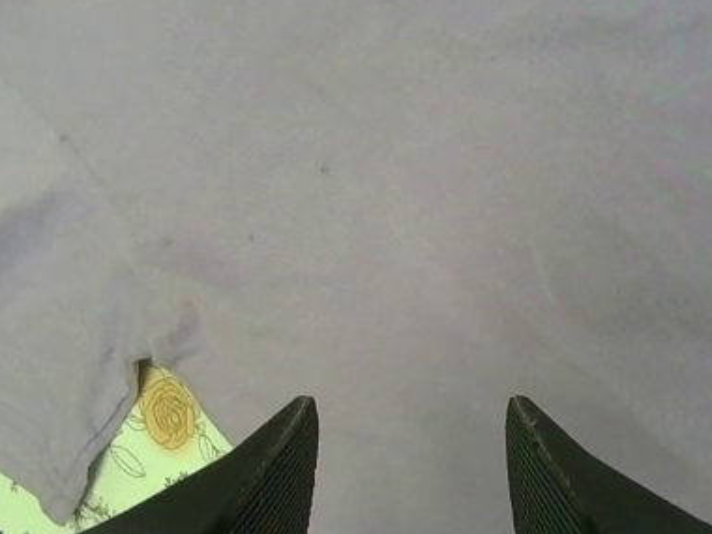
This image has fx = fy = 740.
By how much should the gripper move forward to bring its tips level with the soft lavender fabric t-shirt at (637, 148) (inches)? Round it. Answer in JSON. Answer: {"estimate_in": 3}
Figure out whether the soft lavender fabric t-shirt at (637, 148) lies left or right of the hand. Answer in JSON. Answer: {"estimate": "right"}
